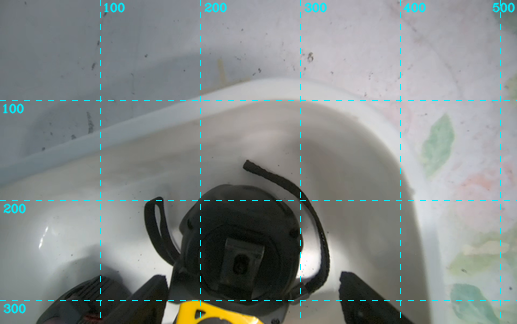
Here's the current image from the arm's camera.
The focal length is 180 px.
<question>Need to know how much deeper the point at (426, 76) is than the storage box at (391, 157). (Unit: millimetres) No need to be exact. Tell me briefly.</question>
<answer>That's about 52mm.</answer>
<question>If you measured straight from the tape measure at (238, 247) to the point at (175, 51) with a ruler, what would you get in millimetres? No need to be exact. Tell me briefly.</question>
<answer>They're about 113mm apart.</answer>
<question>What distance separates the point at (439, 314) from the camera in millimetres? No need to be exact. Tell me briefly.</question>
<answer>I'd say 64mm.</answer>
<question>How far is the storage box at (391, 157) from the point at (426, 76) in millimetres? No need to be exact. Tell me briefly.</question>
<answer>About 93mm, straight-line.</answer>
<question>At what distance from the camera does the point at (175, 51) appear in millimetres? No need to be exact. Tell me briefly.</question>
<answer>Maybe 110mm.</answer>
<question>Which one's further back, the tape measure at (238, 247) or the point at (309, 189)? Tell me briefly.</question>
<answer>It would be the point at (309, 189).</answer>
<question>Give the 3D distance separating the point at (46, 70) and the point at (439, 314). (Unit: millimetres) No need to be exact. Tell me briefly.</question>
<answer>It's about 233mm.</answer>
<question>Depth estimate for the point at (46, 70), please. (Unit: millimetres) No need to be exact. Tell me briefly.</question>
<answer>Somewhere near 116mm.</answer>
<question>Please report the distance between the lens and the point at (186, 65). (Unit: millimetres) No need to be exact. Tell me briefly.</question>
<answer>About 112mm.</answer>
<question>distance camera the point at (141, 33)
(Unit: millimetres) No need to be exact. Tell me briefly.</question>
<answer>Estimated at 109mm.</answer>
